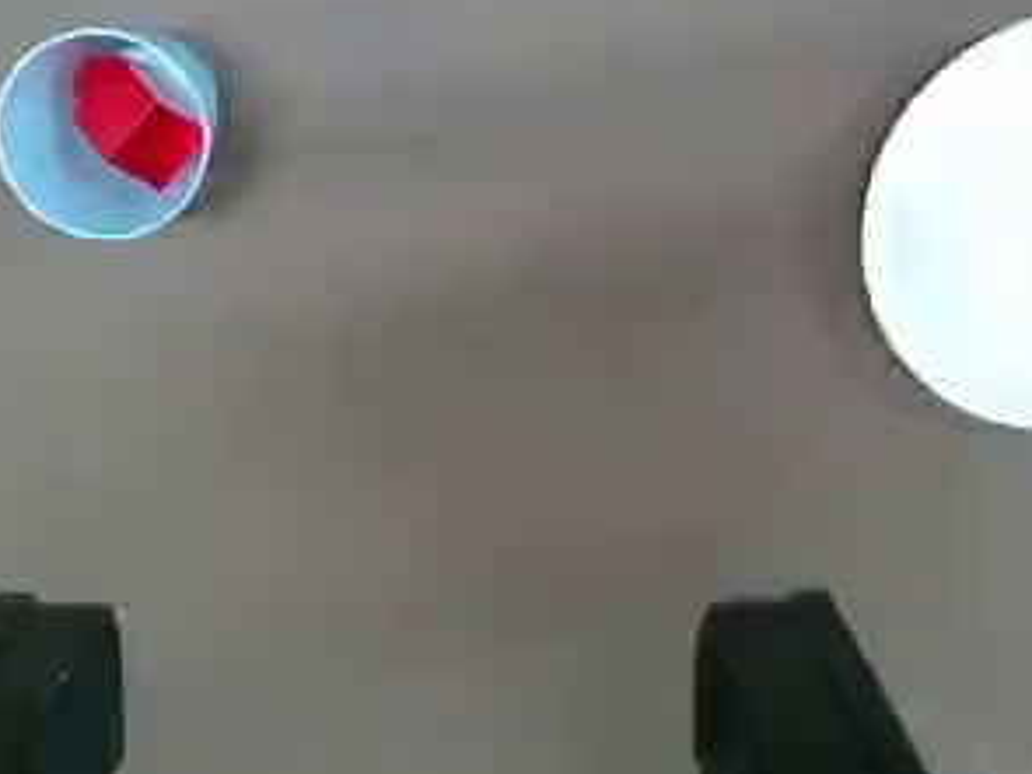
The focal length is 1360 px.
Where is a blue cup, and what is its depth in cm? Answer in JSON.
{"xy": [61, 180], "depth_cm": 50.8}
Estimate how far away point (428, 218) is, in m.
0.578
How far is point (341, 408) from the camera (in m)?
0.594
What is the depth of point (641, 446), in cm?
60.5
